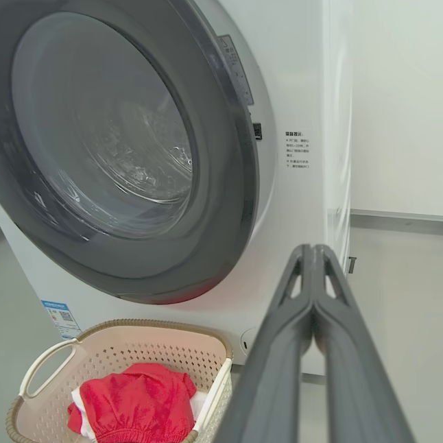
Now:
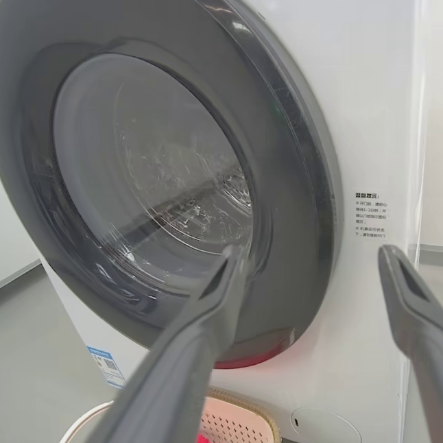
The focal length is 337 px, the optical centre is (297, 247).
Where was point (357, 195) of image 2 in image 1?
[287, 134]
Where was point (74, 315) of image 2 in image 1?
[29, 268]
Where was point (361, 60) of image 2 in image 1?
[284, 25]
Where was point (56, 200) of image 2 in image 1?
[14, 149]
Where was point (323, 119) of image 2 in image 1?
[257, 72]
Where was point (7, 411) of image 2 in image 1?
out of view
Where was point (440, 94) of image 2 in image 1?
[364, 71]
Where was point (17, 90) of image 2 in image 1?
out of view
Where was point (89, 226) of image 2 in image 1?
[47, 175]
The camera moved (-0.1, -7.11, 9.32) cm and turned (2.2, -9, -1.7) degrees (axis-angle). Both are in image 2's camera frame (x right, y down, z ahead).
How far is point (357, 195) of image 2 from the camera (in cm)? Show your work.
In image 1: (287, 134)
Lens distortion: small
Without the rotation = (287, 134) rotated by (-2.2, 9, 1.7) degrees = (343, 148)
Disparity in y = 148 - 195 = -47 px
Pixels from centre = 148 - 247 = -99 px
Depth = (focal length · move down - pixels from centre · move ahead) / disparity = (337 · (-7.11) - (-99) · 9.32) / (-47) = (-2396.07 - (-922.68)) / (-47) = -1473.39 / (-47) = 31.3 cm
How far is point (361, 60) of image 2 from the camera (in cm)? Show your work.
In image 1: (284, 25)
Lens distortion: small
Without the rotation = (284, 25) rotated by (-2.2, 9, 1.7) degrees = (343, 42)
Disparity in x = 343 - 361 = -18 px
Pixels from centre = 343 - 297 = 46 px
Depth = (focal length · move right - pixels from centre · move ahead) / disparity = (337 · (-0.1) - 46 · 9.32) / (-18) = (-33.7 - 428.72) / (-18) = -462.42 / (-18) = 25.7 cm
